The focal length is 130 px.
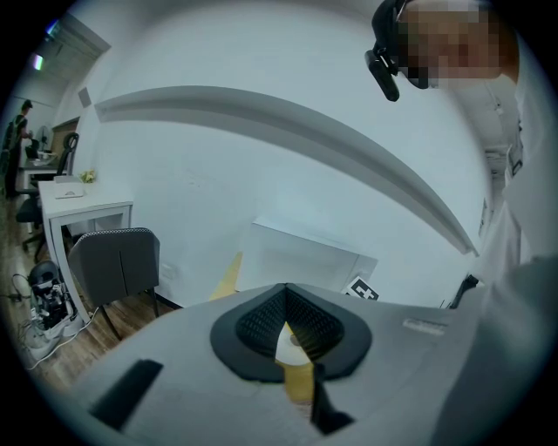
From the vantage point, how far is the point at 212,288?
76.1 cm

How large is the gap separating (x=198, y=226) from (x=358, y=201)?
3.028 feet

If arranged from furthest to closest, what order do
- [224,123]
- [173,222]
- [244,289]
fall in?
[173,222] → [224,123] → [244,289]

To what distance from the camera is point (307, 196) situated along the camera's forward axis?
0.665 metres

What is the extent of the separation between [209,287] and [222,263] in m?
0.234

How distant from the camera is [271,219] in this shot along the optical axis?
0.681m

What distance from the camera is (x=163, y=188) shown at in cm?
63.1

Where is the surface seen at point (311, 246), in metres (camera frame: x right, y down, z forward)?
(0.089, 0.071, 0.369)

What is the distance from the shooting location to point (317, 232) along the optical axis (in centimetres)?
70.3

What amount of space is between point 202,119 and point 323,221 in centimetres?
89.3

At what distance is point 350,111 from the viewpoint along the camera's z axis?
44.6 cm

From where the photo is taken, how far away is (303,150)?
0.621 meters

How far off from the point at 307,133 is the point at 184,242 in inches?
37.07

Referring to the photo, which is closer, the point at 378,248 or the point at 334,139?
the point at 334,139

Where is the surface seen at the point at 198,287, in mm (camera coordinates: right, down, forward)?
(-565, 456, 760)

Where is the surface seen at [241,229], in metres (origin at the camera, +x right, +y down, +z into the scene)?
(-0.209, 0.043, 0.690)

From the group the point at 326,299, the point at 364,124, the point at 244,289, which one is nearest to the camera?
the point at 326,299

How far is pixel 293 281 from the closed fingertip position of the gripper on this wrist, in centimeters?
31.6

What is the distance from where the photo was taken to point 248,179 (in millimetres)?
642

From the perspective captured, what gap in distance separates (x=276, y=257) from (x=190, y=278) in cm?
75.6

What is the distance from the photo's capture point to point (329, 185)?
0.658m

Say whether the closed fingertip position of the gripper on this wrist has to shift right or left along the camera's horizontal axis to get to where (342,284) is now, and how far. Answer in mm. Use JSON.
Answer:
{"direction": "right", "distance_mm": 205}

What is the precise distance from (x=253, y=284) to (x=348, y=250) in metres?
0.321

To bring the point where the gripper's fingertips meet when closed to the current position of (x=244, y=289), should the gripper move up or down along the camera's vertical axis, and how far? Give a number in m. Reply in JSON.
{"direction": "down", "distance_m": 0.170}

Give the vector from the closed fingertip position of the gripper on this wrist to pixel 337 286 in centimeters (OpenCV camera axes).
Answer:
(18.9, 17.0, 29.7)

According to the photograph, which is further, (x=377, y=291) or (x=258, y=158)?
(x=377, y=291)

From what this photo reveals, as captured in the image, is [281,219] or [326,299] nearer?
[326,299]
